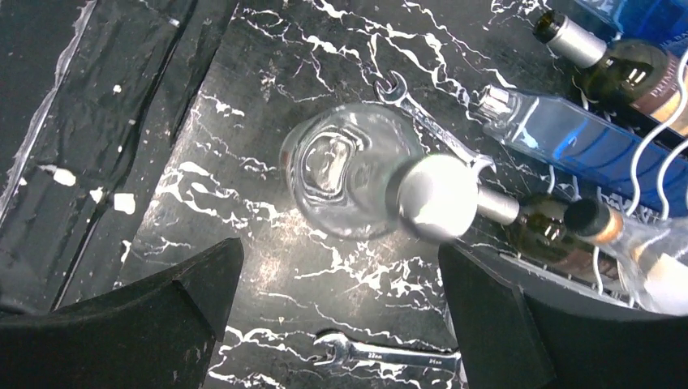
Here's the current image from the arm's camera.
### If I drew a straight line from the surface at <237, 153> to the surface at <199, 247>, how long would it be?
9.9 centimetres.

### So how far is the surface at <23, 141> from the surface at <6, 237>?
8.6 centimetres.

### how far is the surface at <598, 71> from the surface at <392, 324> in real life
34.9 centimetres.

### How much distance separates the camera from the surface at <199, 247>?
34.2 centimetres.

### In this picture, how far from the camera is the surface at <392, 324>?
40.6 centimetres.

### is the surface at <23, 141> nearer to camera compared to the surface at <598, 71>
Yep.

